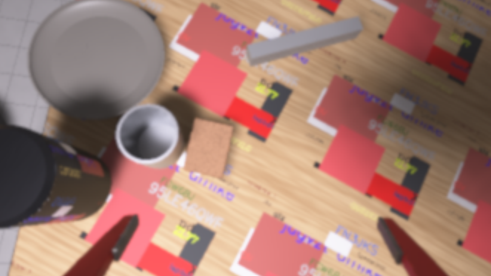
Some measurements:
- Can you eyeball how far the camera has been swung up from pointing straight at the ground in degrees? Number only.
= 11
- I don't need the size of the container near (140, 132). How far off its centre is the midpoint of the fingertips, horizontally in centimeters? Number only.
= 10.0
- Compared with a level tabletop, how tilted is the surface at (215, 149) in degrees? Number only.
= 0
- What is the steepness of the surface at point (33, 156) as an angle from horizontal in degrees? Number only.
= 1
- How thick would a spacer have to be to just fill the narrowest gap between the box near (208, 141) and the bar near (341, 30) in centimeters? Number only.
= 7.1
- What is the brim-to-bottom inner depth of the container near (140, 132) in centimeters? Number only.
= 5.8
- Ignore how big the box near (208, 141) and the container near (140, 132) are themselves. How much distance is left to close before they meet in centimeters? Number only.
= 0.5
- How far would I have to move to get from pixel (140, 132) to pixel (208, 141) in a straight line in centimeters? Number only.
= 6.8
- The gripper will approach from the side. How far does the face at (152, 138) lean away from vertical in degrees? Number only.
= 89
